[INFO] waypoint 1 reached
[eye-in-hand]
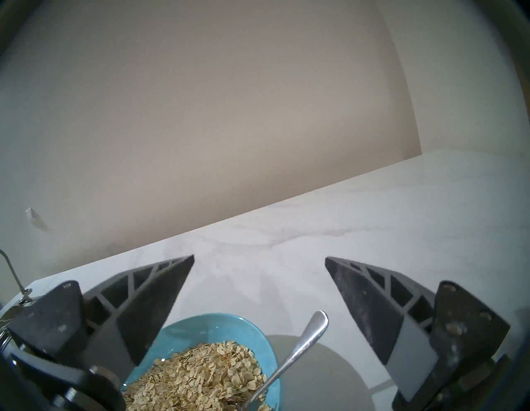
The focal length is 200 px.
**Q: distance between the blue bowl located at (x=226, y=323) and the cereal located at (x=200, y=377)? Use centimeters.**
6.3 cm

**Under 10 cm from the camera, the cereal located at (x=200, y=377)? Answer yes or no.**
No

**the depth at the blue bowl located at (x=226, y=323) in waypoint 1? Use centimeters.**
22.6 cm

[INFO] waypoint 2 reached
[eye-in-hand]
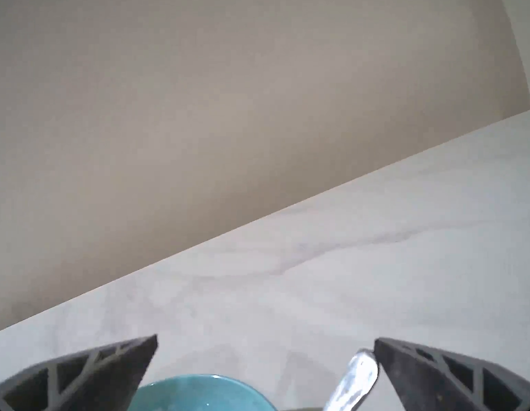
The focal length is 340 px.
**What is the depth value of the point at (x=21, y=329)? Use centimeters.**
74.3 cm

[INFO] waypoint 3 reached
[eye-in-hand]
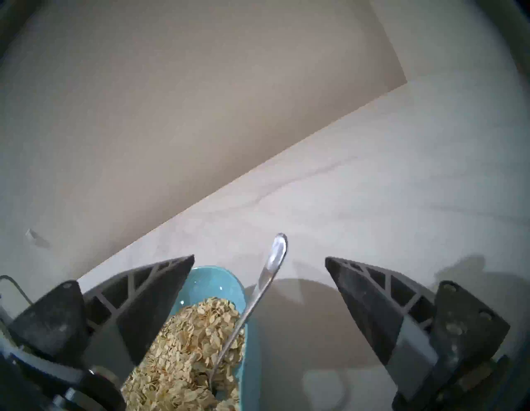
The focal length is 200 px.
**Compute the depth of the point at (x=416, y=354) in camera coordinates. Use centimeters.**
4.8 cm

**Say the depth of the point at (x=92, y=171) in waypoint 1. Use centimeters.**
87.8 cm

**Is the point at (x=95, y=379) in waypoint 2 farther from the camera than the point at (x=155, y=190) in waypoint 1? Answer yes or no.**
No

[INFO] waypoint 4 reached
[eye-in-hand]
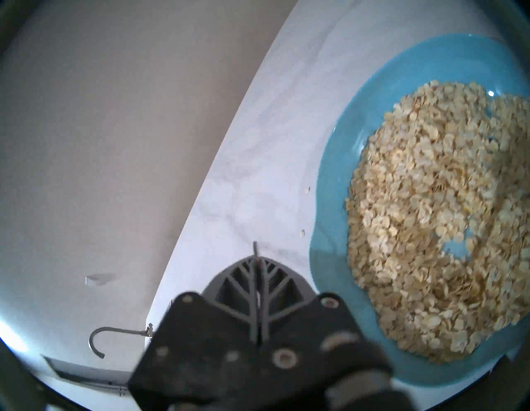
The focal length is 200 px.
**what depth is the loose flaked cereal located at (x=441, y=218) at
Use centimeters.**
11.8 cm

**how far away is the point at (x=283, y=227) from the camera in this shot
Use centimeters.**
29.4 cm

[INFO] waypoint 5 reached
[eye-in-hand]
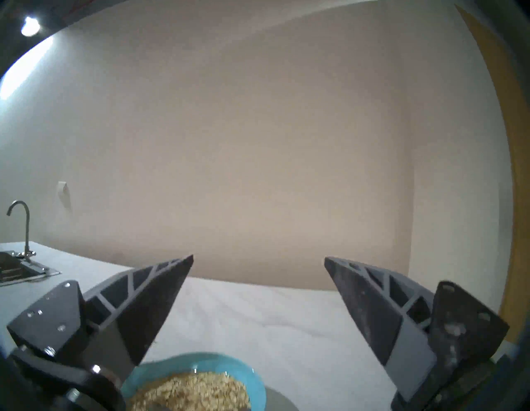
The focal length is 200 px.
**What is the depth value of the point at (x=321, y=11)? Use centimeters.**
102.1 cm

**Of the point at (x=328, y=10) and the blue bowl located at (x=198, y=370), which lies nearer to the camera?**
The blue bowl located at (x=198, y=370)

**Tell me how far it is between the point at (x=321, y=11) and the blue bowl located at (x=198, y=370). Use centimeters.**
170.1 cm

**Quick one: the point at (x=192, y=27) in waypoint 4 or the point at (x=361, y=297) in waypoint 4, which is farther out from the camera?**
The point at (x=192, y=27) in waypoint 4

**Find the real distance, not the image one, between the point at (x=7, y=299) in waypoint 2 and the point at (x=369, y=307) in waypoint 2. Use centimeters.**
115.8 cm

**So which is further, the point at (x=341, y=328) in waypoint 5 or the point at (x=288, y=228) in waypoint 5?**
The point at (x=288, y=228) in waypoint 5

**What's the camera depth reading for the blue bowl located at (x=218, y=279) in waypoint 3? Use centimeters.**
18.5 cm

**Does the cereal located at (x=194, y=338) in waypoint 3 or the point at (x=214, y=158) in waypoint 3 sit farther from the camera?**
The point at (x=214, y=158) in waypoint 3

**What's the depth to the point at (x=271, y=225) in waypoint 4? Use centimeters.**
32.3 cm

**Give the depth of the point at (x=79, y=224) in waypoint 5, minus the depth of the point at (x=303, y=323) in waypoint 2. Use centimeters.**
81.8 cm

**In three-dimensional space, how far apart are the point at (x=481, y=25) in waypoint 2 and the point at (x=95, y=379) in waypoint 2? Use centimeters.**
104.4 cm

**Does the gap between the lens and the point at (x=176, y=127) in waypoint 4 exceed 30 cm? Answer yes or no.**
Yes

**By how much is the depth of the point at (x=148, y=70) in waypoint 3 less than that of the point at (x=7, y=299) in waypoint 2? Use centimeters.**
26.3 cm

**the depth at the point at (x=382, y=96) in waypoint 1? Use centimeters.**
77.7 cm

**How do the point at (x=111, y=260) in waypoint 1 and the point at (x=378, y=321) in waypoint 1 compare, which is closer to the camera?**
The point at (x=378, y=321) in waypoint 1

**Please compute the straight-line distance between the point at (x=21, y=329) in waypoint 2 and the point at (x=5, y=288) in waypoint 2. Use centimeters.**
30.2 cm

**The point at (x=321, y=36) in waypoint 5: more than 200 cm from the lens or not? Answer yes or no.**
No

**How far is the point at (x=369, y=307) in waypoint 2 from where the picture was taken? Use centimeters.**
28.5 cm

